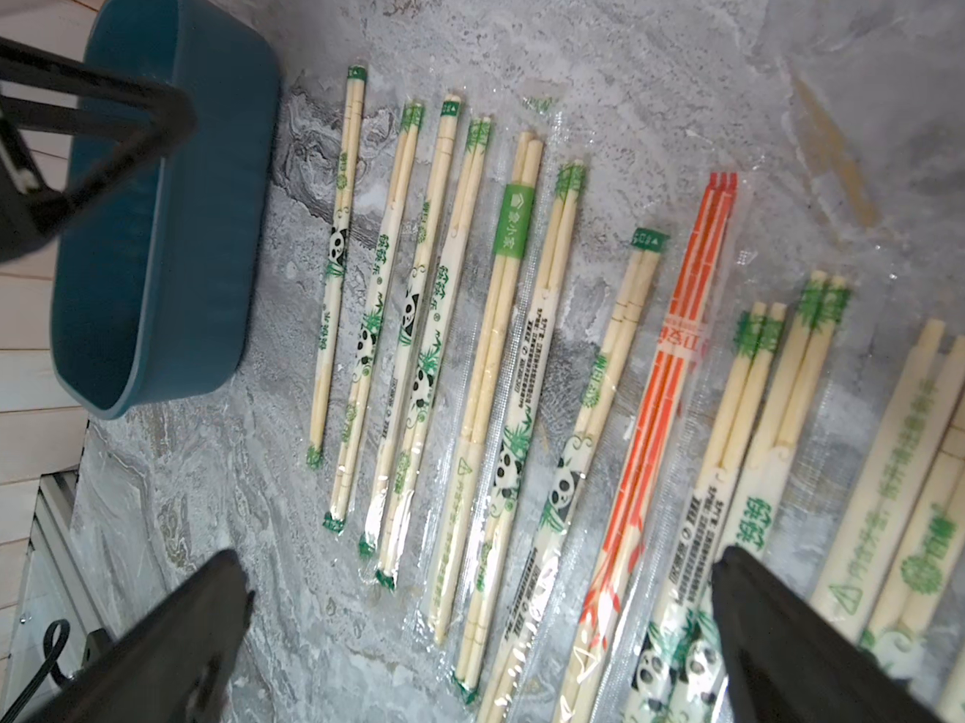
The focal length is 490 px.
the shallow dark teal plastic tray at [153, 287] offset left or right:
Left 0.177 m
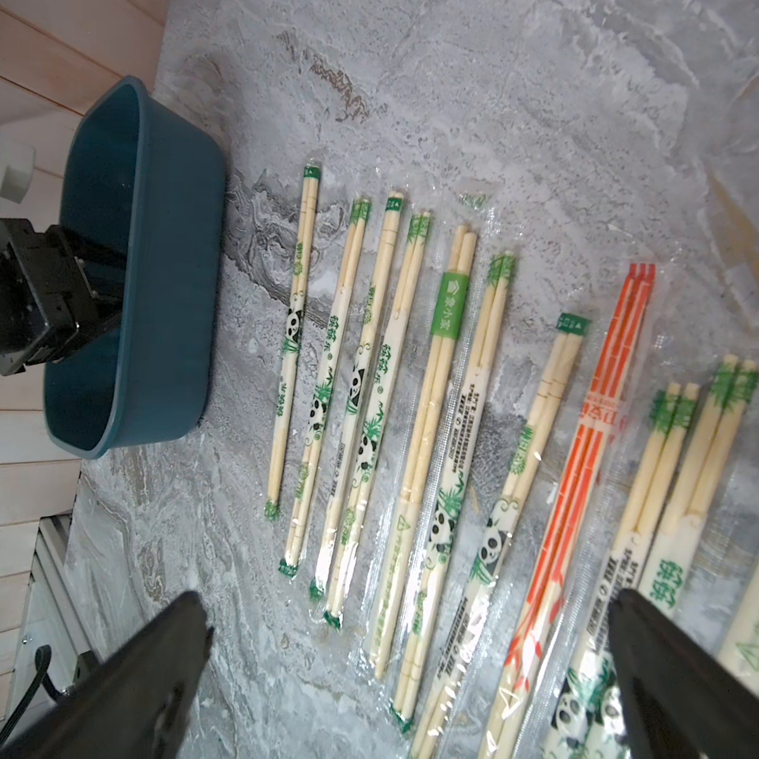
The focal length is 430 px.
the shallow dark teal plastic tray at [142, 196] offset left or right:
Left 0.169 m
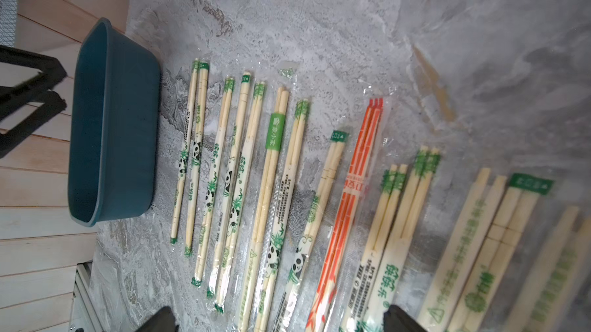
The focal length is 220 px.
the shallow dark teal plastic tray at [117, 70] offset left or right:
Left 0.192 m
